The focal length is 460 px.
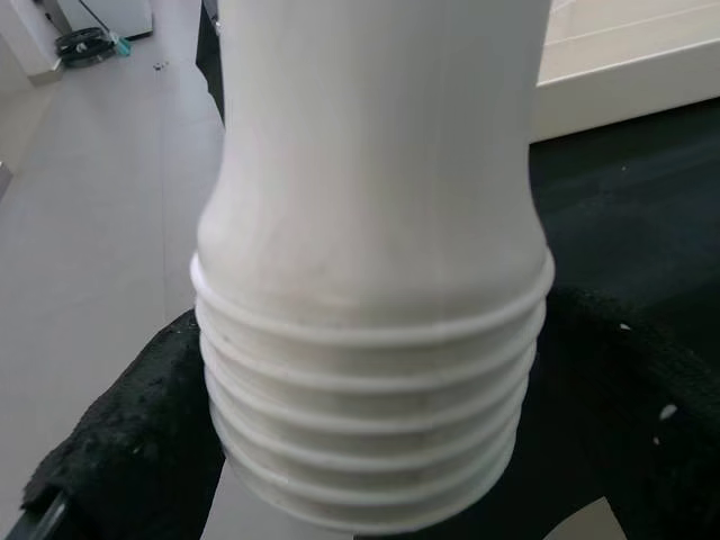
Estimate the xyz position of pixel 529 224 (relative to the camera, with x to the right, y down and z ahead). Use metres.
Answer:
(0.023, -0.006, 0.063)

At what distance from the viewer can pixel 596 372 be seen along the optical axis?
0.072 metres

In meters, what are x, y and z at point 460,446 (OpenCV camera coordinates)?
(0.013, 0.024, 0.062)

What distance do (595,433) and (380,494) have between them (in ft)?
0.120

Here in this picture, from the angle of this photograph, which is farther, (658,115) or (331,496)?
(658,115)

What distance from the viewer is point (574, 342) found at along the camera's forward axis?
78 millimetres

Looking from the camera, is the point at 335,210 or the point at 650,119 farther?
the point at 650,119

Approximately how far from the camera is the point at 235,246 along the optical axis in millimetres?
60

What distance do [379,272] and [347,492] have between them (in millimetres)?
31

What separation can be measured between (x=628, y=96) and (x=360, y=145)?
25.2cm

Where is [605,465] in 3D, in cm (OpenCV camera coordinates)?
(3.8, 3.1, 7.0)

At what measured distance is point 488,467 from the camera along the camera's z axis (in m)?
0.068

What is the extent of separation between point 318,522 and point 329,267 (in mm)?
38

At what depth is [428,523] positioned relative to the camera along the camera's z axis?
6.5 cm

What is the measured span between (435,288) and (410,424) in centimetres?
1.8

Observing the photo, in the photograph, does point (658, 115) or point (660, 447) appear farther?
point (658, 115)

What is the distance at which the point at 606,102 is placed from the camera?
0.248m

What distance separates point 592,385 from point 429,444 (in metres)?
0.031

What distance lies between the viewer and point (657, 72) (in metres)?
0.239

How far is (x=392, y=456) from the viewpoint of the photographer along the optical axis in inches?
2.37

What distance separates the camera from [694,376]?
60mm
